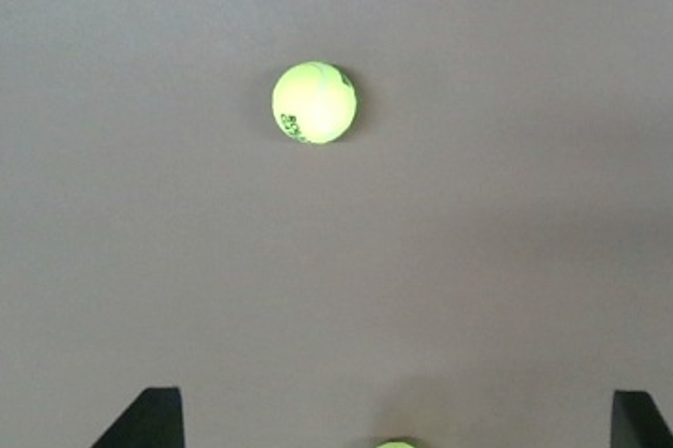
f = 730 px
fingertips to the tennis ball at (314, 102) under 0.9 m? yes
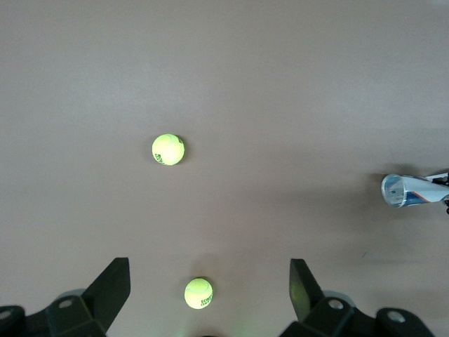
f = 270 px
fingertips to the tennis ball at (167, 145) under 0.2 m? no
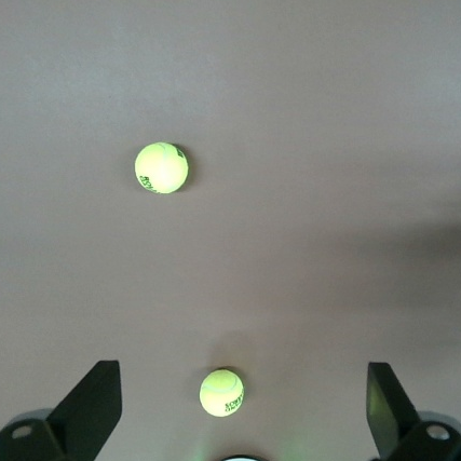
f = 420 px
fingertips to the tennis ball at (160, 163) under 1 m? yes
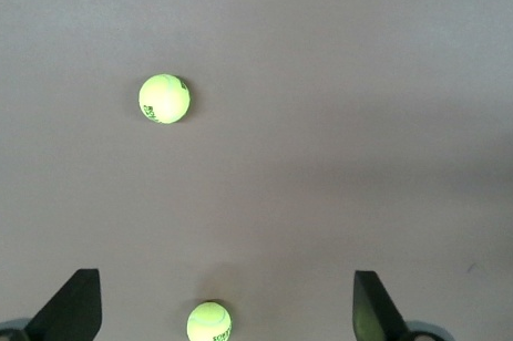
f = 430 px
fingertips to the tennis ball at (165, 97) under 0.32 m? no
